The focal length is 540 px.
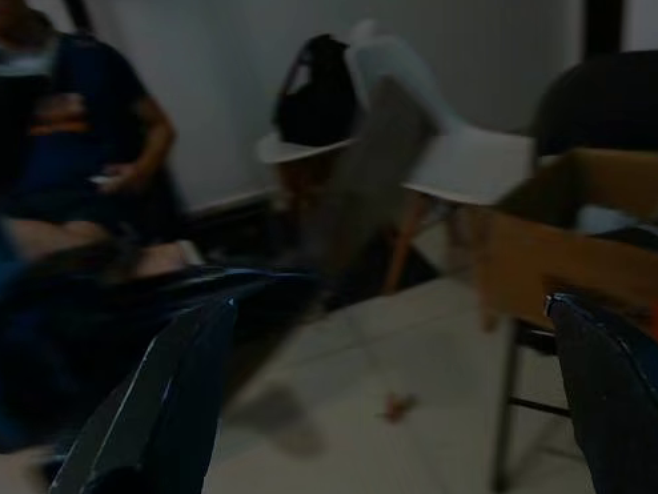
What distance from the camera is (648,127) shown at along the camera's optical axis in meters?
0.872

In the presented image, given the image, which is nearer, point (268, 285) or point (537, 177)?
point (268, 285)

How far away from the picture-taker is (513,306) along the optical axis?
2.766 feet

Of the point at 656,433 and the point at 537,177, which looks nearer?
the point at 656,433

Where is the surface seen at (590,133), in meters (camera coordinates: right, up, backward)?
(0.447, 0.194, -0.910)

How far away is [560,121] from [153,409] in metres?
0.991

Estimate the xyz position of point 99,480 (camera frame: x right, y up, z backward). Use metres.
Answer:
(-0.027, -0.028, -0.066)

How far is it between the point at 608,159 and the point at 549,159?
0.101 metres

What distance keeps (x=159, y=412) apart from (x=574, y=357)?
7.0 cm

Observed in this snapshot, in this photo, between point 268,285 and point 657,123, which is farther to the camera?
point 657,123

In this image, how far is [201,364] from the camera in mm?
89

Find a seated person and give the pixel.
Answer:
[49,135]

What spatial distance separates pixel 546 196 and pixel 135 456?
2.998 ft

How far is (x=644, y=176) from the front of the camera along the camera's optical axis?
83.9 cm

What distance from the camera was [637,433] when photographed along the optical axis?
7.5cm

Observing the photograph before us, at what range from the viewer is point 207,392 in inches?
3.63

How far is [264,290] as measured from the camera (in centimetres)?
15.8

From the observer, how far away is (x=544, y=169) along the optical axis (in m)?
0.887
